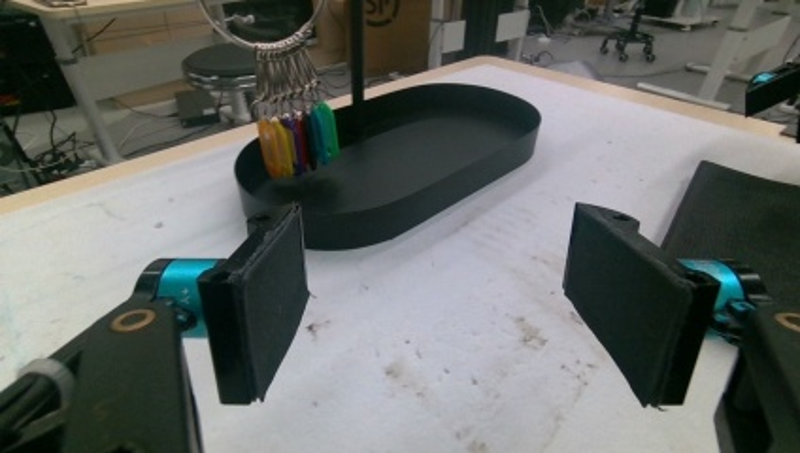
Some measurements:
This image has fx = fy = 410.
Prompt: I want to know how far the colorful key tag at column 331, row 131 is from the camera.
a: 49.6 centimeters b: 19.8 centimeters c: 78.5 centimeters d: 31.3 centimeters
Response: d

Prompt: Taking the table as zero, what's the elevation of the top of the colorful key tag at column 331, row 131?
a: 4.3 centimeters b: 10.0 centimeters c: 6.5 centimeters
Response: c

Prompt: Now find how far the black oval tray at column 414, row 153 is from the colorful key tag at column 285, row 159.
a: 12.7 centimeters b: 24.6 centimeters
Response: a

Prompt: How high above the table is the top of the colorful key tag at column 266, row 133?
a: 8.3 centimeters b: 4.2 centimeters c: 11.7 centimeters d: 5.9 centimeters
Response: d

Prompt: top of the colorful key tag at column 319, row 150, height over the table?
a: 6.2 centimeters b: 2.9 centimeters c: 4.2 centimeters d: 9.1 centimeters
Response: a

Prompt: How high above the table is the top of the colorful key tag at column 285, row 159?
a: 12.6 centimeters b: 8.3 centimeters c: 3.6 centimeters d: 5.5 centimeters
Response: d

